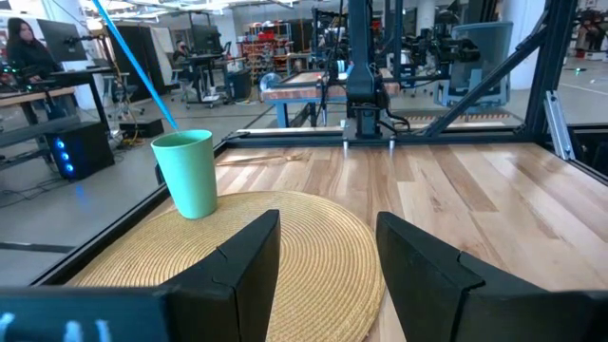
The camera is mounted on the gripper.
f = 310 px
Toward which side edge of the image should the cup be moved to line up with the gripper? Right.
Does the distance from the fingertips to the round woven placemat @ [330, 285], in a straight line, come to at most 40 centimeters? Yes.
From what you can see on screen, is the cup up or down from the round woven placemat @ [330, 285]? Up.
